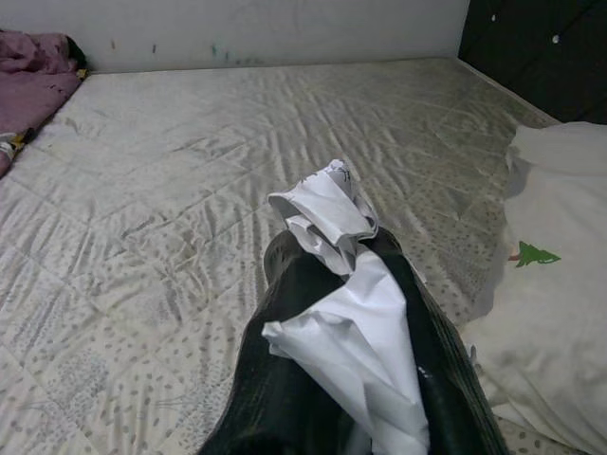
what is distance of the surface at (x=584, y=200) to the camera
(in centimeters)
Approx. 46.0cm.
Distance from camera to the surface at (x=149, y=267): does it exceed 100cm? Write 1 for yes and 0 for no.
0
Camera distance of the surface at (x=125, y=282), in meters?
Approx. 0.547m.
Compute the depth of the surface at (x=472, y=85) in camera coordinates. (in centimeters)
Approx. 114.3cm.
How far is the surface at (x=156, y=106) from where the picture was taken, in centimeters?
Approx. 100.8cm.
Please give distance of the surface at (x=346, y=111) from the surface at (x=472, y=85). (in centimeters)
Approx. 43.4cm.
